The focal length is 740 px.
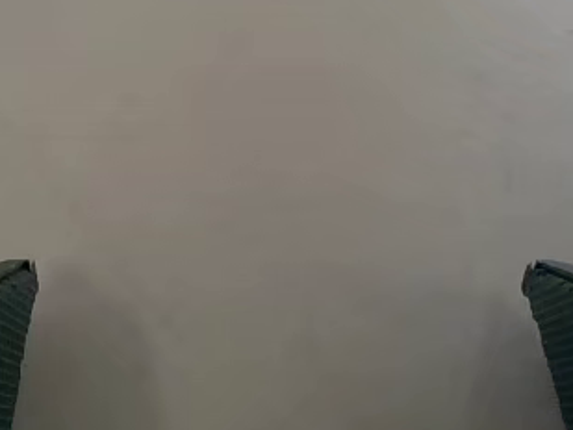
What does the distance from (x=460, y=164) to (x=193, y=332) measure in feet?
0.179

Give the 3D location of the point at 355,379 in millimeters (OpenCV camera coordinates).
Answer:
(9, 23, 102)

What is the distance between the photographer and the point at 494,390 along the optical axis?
103mm

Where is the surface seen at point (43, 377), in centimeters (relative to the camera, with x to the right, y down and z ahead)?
(-3.4, 2.3, 9.9)

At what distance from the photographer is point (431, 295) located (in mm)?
111

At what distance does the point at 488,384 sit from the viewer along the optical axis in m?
0.103

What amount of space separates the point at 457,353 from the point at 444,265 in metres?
0.015

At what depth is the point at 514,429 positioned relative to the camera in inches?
3.93

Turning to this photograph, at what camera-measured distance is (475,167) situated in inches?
5.02

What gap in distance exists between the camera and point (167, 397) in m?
0.099

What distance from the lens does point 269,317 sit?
107mm

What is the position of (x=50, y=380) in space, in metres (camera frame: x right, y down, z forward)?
(-0.033, 0.023, 0.099)

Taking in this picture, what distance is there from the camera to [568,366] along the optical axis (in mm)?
93

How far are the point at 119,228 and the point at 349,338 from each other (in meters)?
0.040

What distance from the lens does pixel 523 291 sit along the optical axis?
10.9 centimetres
